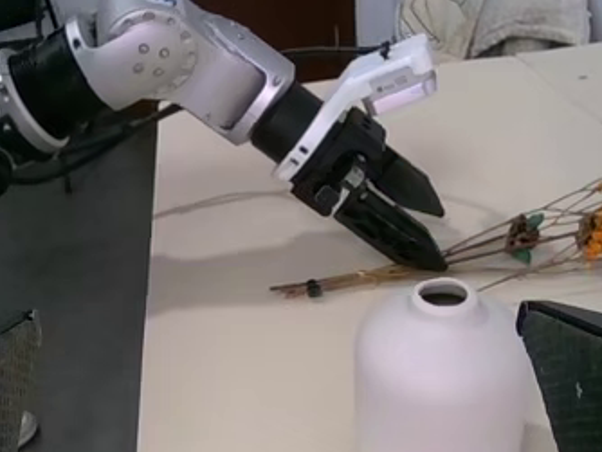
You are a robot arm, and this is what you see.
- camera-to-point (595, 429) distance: 8.7 cm.
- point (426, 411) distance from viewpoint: 28.6 cm.
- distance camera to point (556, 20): 127.3 cm.
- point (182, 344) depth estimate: 42.1 cm.
